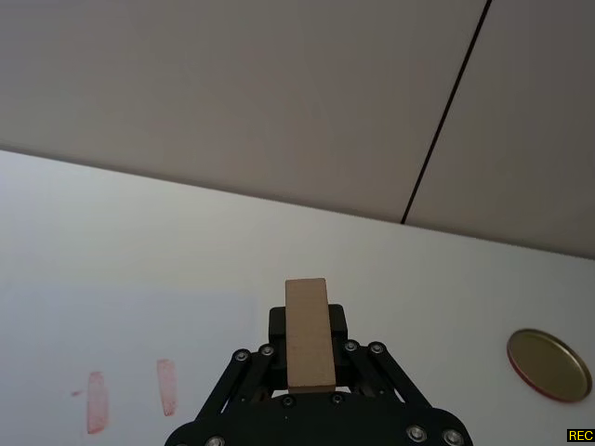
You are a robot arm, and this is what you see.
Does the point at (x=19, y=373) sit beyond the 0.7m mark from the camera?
no
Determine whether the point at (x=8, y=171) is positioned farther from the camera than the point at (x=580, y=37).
yes
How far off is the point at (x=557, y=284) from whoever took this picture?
around 0.448m
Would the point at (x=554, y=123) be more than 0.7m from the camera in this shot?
no
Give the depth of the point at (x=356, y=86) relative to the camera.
around 0.399m
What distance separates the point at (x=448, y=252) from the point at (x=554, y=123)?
around 0.184m
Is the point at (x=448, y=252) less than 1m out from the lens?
yes
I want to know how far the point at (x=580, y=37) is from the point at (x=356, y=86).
around 0.219m
